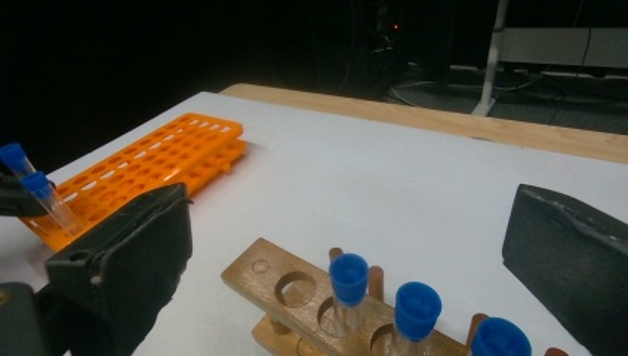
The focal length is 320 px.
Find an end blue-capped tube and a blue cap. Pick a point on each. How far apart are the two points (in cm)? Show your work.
End blue-capped tube: pixel (499, 338), depth ≈ 10.8 cm
Blue cap: pixel (419, 306), depth ≈ 11.9 cm
Offset across the image ≈ 2.4 cm
Depth offset = 11.9 - 10.8 = 1.1 cm
Total distance = sqrt(offset across the image^2 + depth offset^2) = sqrt(2.4^2 + 1.1^2) = 2.6 cm
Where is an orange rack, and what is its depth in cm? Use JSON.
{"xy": [190, 150], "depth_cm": 39.4}
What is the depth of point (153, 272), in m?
0.068
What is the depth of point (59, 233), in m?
0.306
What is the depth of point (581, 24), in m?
1.493
